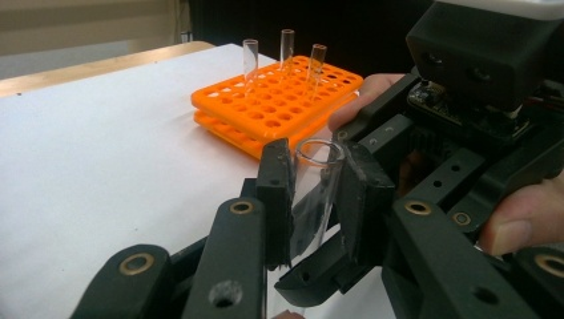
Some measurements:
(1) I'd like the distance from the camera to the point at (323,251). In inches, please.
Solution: 3.9 inches
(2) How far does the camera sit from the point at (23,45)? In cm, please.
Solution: 125.2 centimeters
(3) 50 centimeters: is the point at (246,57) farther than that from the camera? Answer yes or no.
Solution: no
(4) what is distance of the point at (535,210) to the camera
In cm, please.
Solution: 9.8 centimeters
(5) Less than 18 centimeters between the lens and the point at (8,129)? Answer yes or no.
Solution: no
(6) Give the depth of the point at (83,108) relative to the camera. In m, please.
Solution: 0.359 meters
